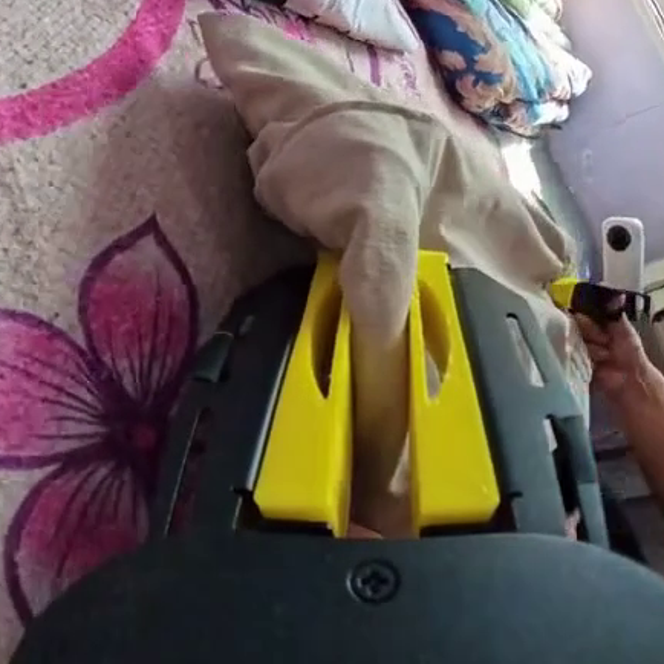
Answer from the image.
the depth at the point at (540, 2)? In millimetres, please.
Roughly 659 mm.
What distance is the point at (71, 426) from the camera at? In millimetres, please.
127 mm from the camera.
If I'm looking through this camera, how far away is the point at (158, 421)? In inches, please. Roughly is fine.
Maybe 6 in.
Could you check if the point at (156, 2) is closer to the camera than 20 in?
Yep
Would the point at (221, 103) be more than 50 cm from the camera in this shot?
Nope
